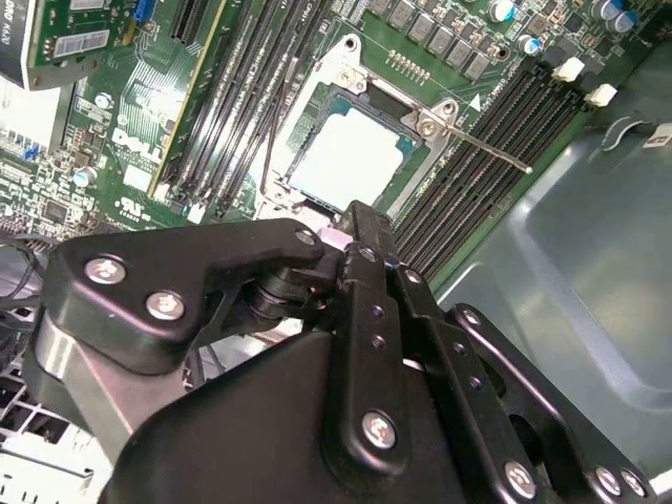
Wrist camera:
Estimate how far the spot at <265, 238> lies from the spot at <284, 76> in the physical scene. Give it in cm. 12.4 cm.
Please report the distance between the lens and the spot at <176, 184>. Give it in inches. 8.6 in.
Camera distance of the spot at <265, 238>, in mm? 102 mm.
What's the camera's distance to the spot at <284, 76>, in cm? 19.6 cm.
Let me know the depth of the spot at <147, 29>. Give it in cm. 18.8 cm.
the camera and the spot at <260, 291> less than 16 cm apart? Yes.
